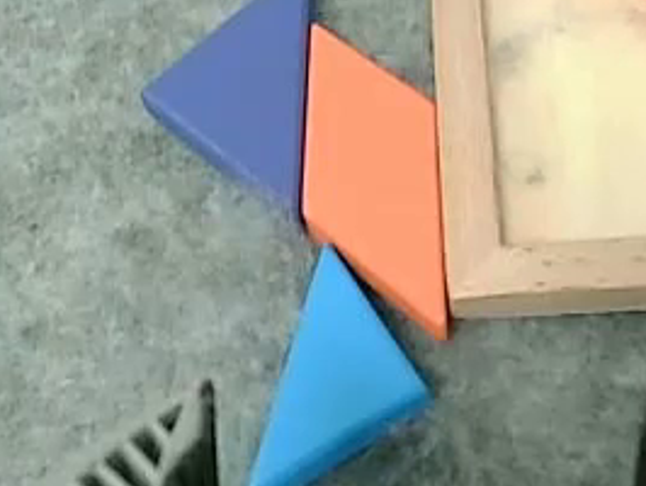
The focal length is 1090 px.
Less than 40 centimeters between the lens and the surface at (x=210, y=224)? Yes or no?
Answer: yes
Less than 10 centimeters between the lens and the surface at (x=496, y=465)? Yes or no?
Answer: no
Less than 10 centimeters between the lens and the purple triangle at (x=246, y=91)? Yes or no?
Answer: no
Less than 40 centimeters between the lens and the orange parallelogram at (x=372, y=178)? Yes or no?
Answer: yes
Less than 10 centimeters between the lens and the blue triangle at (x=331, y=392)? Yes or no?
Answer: no
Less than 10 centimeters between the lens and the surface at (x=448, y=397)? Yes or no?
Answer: no
